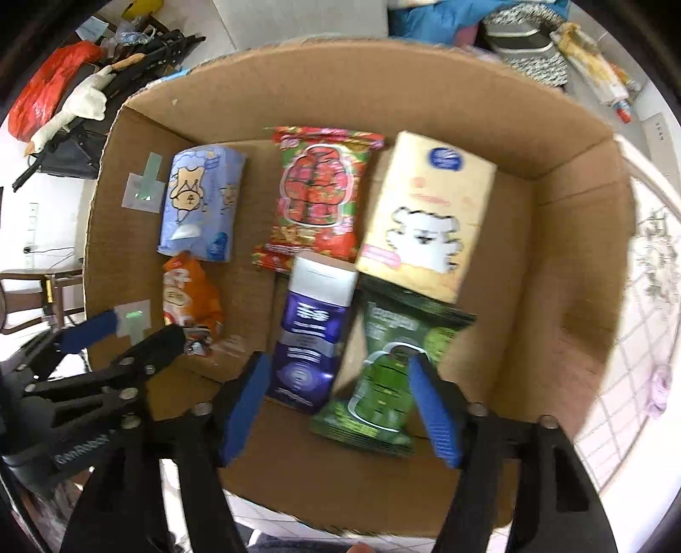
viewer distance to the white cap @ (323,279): 6.7 inches.
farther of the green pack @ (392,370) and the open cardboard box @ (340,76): The green pack.
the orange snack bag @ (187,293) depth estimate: 7.0 inches.
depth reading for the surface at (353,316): 7.7 inches.
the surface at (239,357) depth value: 8.7 inches.
